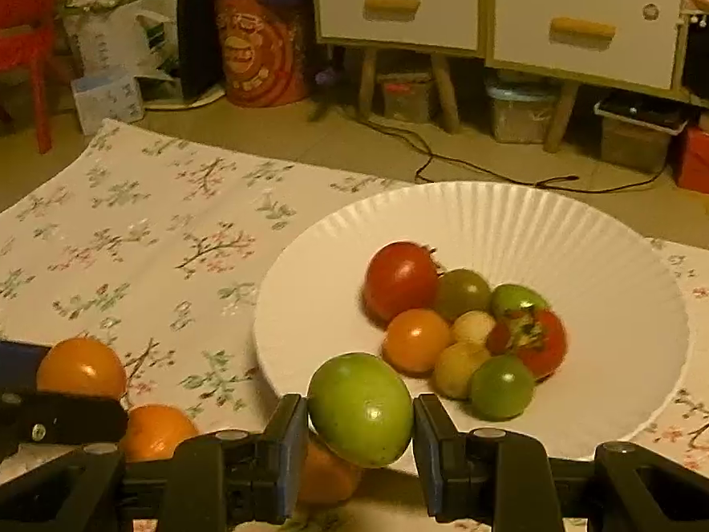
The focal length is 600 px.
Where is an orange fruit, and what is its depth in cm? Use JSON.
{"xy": [155, 428], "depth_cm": 19.1}
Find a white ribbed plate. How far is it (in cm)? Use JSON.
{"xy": [601, 277], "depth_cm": 24.7}
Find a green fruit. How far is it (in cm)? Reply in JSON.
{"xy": [361, 404], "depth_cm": 11.7}
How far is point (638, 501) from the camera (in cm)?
6.9
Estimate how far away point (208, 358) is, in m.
0.253
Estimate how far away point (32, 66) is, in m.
1.081
